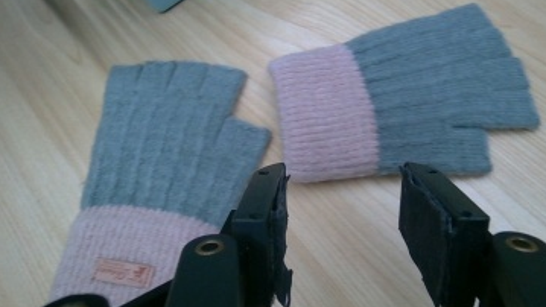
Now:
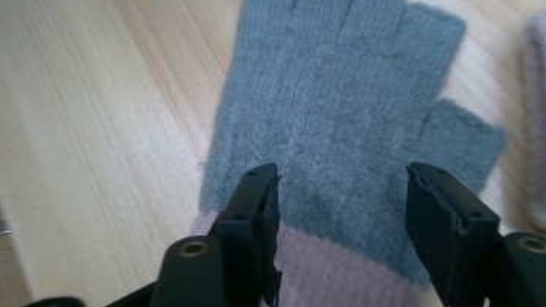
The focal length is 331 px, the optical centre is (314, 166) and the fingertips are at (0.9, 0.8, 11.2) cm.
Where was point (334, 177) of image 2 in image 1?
[162, 173]
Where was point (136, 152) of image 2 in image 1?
[38, 186]
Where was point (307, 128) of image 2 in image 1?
[147, 147]
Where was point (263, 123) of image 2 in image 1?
[119, 150]
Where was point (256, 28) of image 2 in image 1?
[115, 94]
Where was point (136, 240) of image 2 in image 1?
[39, 243]
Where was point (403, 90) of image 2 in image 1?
[204, 116]
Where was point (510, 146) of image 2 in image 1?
[275, 136]
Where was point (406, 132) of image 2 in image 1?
[205, 140]
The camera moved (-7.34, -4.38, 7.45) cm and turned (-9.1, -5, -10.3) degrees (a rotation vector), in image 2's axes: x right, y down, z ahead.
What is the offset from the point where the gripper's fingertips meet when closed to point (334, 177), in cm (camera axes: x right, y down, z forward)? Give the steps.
In image 1: (162, 173)
Lens distortion: small
Corrected for the turn = (162, 173) rotated by (9.1, 5, 10.3) degrees = (199, 97)
Disparity in x = 199 - 334 = -135 px
Pixels from centre = 199 - 314 = -115 px
Depth = (focal length * move right - pixels from centre * move ahead) / disparity = (331 * (-7.34) - (-115) * 7.45) / (-135) = (-2429.54 - (-856.75)) / (-135) = -1572.79 / (-135) = 11.7 cm
Right of the camera = (x - centre x) * depth / focal length = (334 - 314) * 11.7 / 331 = 0.7 cm
Down from the camera = (y - centre y) * depth / focal length = (177 - 166) * 11.7 / 331 = 0.4 cm
Offset = (right, down, depth) - fingertips = (0.7, 0.4, 11.7) - (0.9, 0.8, 11.2) = (-0.2, -0.4, 0.5) cm
Between the fingers? yes
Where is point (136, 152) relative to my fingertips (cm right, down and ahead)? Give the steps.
In image 1: (38, 186)
Lens distortion: small
Corrected for the turn = (38, 186) rotated by (9.1, 5, 10.3) degrees = (86, 89)
Disparity in y = 89 - 152 = -63 px
Pixels from centre = 89 - 166 = -77 px
Depth = (focal length * move down - pixels from centre * move ahead) / disparity = (331 * (-4.38) - (-77) * 7.45) / (-63) = (-1449.78 - (-573.65)) / (-63) = -876.13 / (-63) = 13.9 cm
Right of the camera = (x - centre x) * depth / focal length = (136 - 314) * 13.9 / 331 = -7.5 cm
Down from the camera = (y - centre y) * depth / focal length = (152 - 166) * 13.9 / 331 = -0.6 cm
Offset = (right, down, depth) - fingertips = (-7.5, -0.6, 13.9) - (0.9, 0.8, 11.2) = (-8.4, -1.4, 2.7) cm
Between the fingers? no
